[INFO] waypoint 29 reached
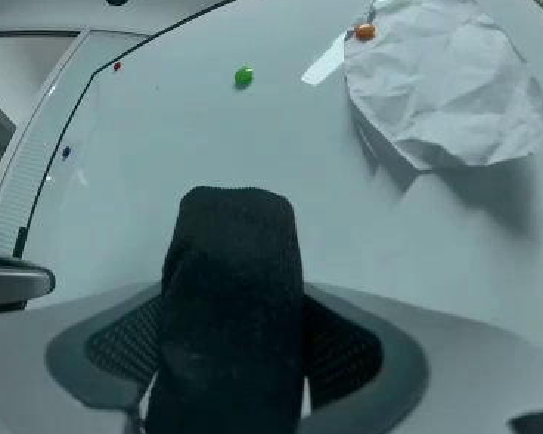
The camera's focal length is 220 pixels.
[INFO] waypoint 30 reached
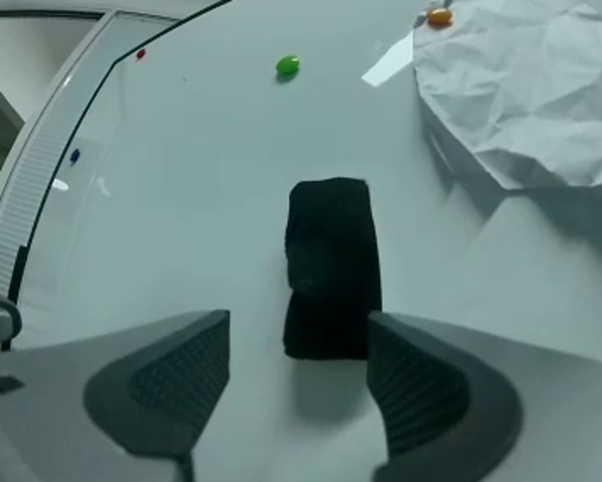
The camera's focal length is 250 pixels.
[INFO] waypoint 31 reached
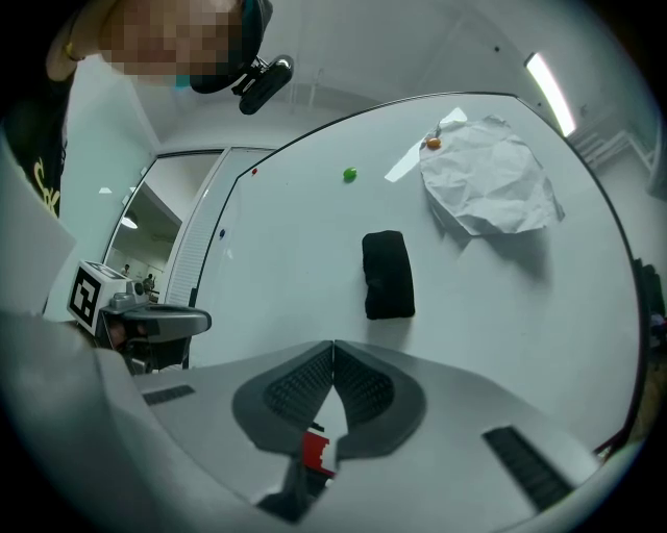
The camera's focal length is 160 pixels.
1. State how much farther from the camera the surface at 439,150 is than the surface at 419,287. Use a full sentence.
The offset in depth of the surface at 439,150 relative to the surface at 419,287 is 3.8 cm.
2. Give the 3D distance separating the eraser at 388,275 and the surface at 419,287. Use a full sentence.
distance from the eraser at 388,275 to the surface at 419,287 is roughly 5.7 cm
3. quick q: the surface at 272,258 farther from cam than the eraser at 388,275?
Yes.
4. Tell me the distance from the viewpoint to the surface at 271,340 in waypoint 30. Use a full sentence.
From where the picture was taken, the surface at 271,340 in waypoint 30 is about 19.0 cm away.
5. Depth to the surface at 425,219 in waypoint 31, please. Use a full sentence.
Seen from the camera, the surface at 425,219 in waypoint 31 lies at a depth of 21.3 cm.
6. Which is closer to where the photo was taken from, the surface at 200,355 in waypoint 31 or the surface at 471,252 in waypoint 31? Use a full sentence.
The surface at 200,355 in waypoint 31 and the surface at 471,252 in waypoint 31 differ in depth, and the closer of them is the surface at 471,252 in waypoint 31.
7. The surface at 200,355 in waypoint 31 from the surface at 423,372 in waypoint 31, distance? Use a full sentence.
Taking depth into account, the surface at 200,355 in waypoint 31 and the surface at 423,372 in waypoint 31 are 61.4 cm apart.
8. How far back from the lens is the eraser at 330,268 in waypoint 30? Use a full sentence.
Along the camera's viewing axis, the eraser at 330,268 in waypoint 30 is 14.4 cm out.
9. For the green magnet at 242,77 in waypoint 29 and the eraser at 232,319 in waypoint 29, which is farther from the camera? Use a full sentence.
Given the green magnet at 242,77 in waypoint 29 and the eraser at 232,319 in waypoint 29, the farther one from the lens is the green magnet.
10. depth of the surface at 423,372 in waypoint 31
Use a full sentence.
From the look of it, the surface at 423,372 in waypoint 31 is 15.7 cm from the camera.
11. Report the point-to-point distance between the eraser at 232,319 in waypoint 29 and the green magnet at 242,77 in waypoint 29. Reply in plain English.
Straight-line distance, the eraser at 232,319 in waypoint 29 to the green magnet at 242,77 in waypoint 29: 30.0 cm.
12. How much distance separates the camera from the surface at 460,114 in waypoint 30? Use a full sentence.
Relative to the camera, the surface at 460,114 in waypoint 30 sits at a depth of 16.5 cm.
